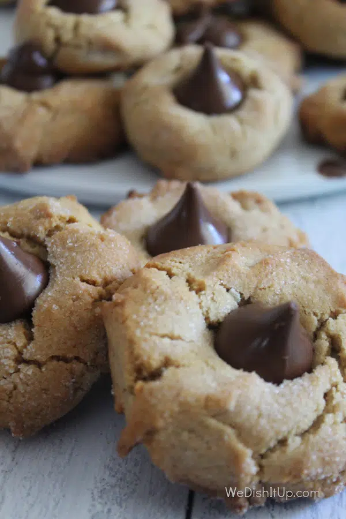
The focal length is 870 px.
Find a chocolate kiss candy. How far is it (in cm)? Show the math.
Location: (266, 341)
Opposite edges: (218, 330), (312, 354)
Apparent size = √((312 − 218)² + (354 − 330)²) = 97 px
True size ≈ 2.2 cm
Depth = focal length × true size ÷ apparent size = 870 × 2.2 ÷ 97 = 19.7 cm
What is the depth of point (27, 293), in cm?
21.4
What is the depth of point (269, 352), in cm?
19.8
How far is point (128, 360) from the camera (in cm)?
19.8
